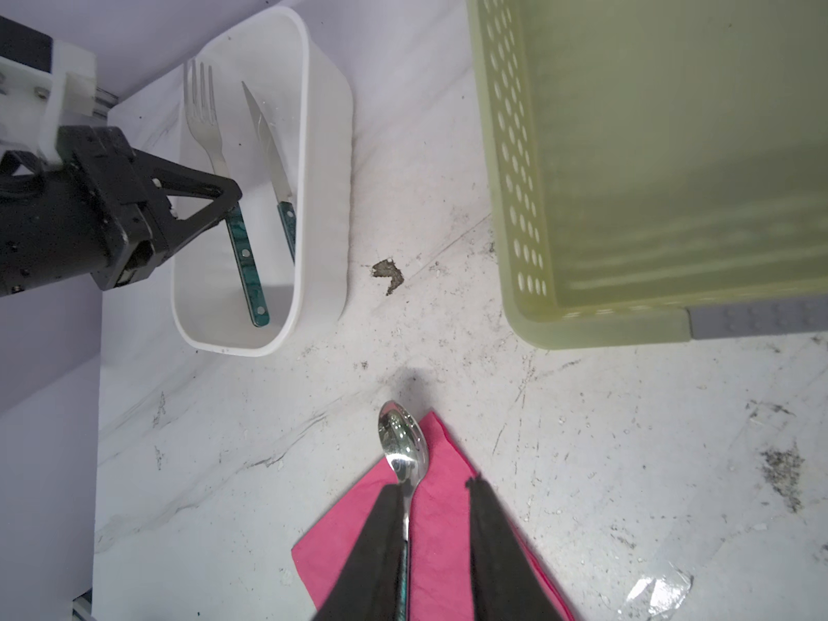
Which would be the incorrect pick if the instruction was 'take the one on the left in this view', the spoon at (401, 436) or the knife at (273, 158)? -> the spoon
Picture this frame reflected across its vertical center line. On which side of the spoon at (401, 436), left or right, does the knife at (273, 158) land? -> right
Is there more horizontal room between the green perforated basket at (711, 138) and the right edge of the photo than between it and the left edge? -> no
